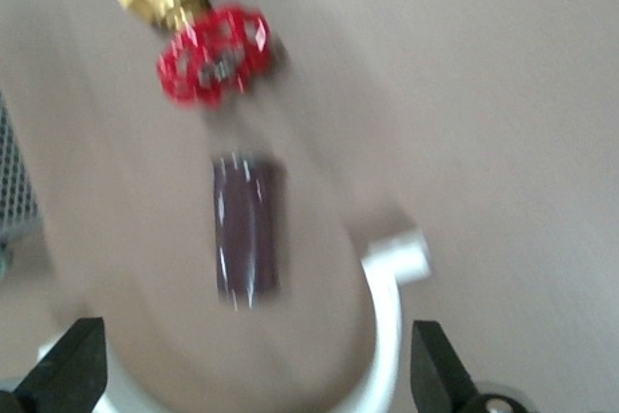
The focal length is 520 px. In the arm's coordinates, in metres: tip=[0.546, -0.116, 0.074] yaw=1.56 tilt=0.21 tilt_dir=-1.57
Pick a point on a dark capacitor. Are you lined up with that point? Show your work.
Dark capacitor: pixel (248, 228)
Going straight down, the gripper lands at: (306, 266)
Error right in the picture: about -0.021 m
Error up in the picture: about 0.024 m
Picture right, in the arm's axes = (cos(yaw), sin(yaw)) = (cos(1.56), sin(1.56)) = (0.011, 1.000)
Picture up, in the arm's axes = (-sin(yaw), cos(yaw)) = (-1.000, 0.011)
Move = error right * picture right + error up * picture up = -0.021 * (0.011, 1.000) + 0.024 * (-1.000, 0.011) = (-0.024, -0.021) m
New position = tip + move = (0.546, -0.116) + (-0.024, -0.021) = (0.522, -0.137) m
Length of the move = sqrt((-0.024)^2 + (-0.021)^2) = 0.032 m
Lined up (within 0.02 m)? 0.032 >= 0.02, so no
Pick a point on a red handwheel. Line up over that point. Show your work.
Red handwheel: pixel (200, 52)
Going straight down, the gripper lands at: (306, 266)
Error right in the picture: about -0.032 m
Error up in the picture: about 0.098 m
Picture right, in the arm's axes = (cos(yaw), sin(yaw)) = (cos(1.56), sin(1.56)) = (0.011, 1.000)
Picture up, in the arm's axes = (-sin(yaw), cos(yaw)) = (-1.000, 0.011)
Move = error right * picture right + error up * picture up = -0.032 * (0.011, 1.000) + 0.098 * (-1.000, 0.011) = (-0.098, -0.031) m
New position = tip + move = (0.546, -0.116) + (-0.098, -0.031) = (0.448, -0.147) m
Length of the move = sqrt((-0.098)^2 + (-0.031)^2) = 0.103 m
Already lined up (within 0.02 m)? 0.103 >= 0.02, so no
